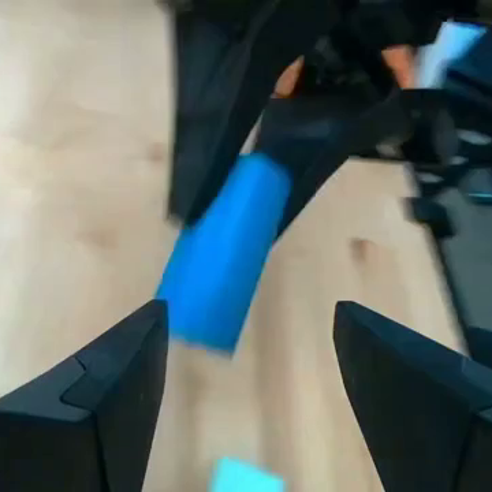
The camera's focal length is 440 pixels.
How wide is the blue cylinder, for grasping purposes? I need it in inches. Just the number.
=> 1.1
how long the blue cylinder in real life
I need it in inches. Just the number.
=> 2.4
distance from camera to the blue cylinder? I need it in inches. Just the number.
=> 5.1
